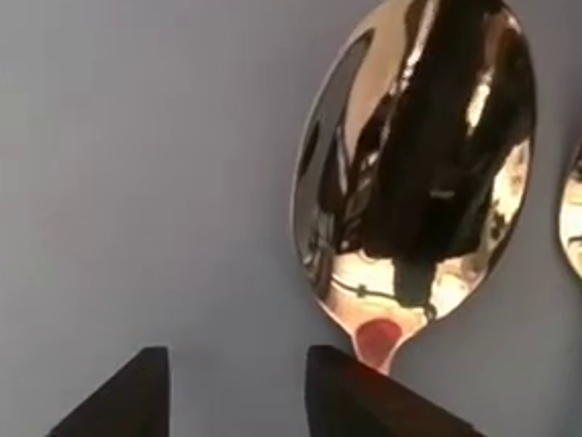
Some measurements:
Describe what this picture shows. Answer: A shiny gold-coloured spoon lies on a plain grey surface, with another gold item partly visible at the right edge and two dark gripper fingers at the bottom.
i need the depth for the spoon at 419,143
(in centimetres) Answer: I'd estimate 10.6cm.
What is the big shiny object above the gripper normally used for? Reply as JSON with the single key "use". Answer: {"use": "scooping, eating or stirring food"}
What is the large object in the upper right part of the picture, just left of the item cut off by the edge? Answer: A shiny gold-coloured spoon
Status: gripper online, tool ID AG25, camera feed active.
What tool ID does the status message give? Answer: AG25
